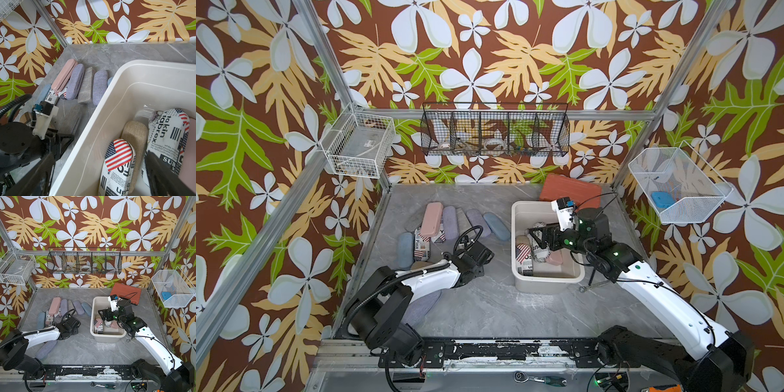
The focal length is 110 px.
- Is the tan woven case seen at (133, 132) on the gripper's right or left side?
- right
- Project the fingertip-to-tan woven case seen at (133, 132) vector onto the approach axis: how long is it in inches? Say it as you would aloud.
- six inches
